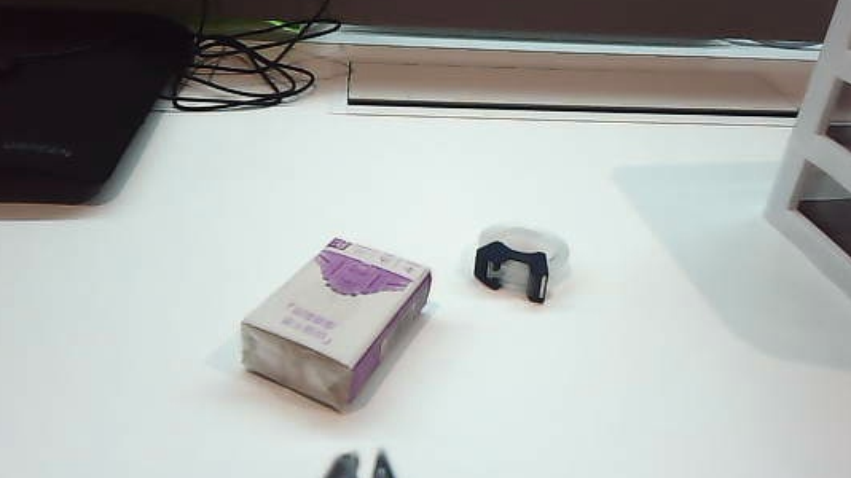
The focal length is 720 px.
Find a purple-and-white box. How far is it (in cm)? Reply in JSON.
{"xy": [338, 321], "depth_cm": 29.8}
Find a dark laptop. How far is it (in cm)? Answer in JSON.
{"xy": [23, 97], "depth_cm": 46.7}
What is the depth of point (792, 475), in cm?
28.0
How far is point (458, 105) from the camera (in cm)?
56.5
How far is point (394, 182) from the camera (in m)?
0.46
